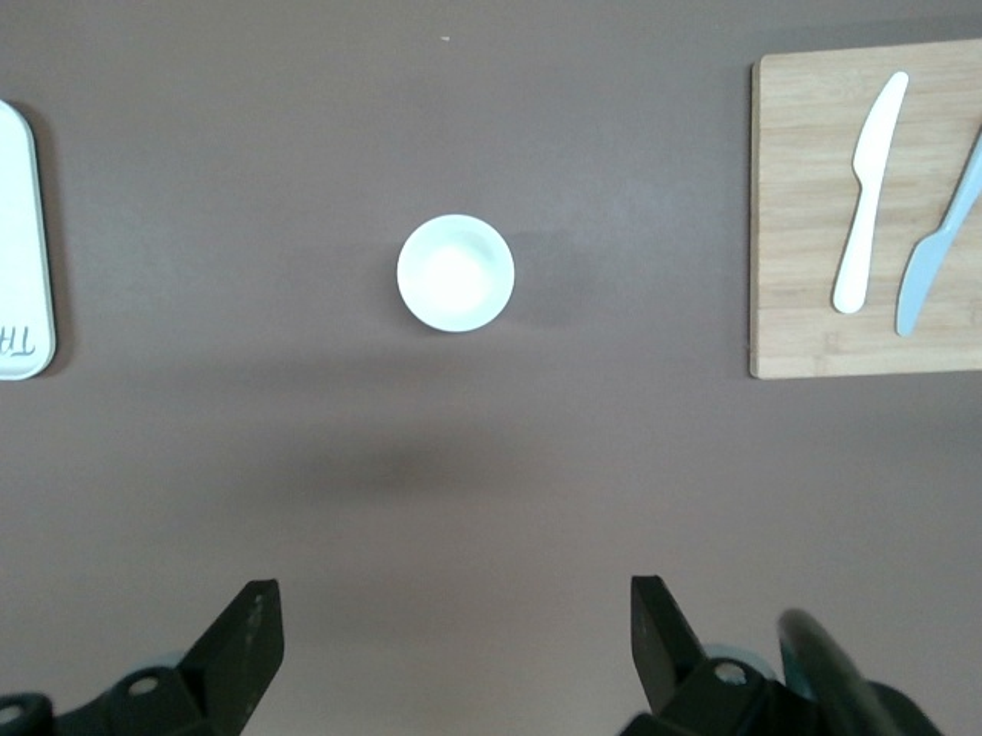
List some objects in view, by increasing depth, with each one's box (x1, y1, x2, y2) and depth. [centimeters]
white bowl: [397, 215, 514, 333]; 42.3 cm
wooden cutting board: [750, 40, 982, 379]; 43.0 cm
white knife: [833, 71, 908, 314]; 43.2 cm
light blue knife: [896, 130, 982, 336]; 44.3 cm

